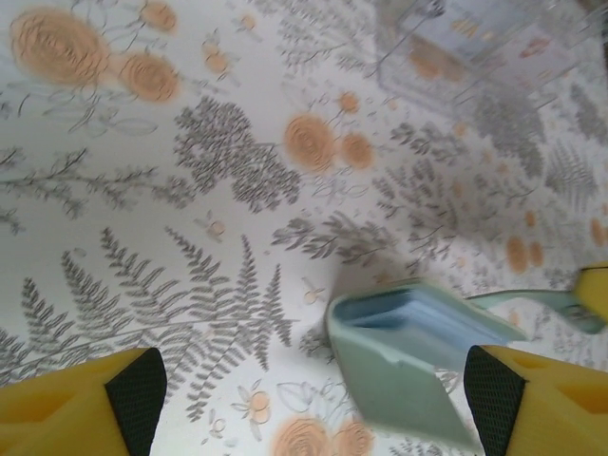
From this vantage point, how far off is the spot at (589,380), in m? The spot at (589,380) sits about 0.071 m away.
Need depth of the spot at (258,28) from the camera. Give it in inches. I'd say 9.8 in.
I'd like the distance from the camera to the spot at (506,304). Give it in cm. It's roughly 35.5 cm from the lens.
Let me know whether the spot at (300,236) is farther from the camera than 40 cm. no
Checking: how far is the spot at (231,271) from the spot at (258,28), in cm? ~16.4 cm
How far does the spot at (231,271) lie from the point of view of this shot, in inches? About 8.3 in.
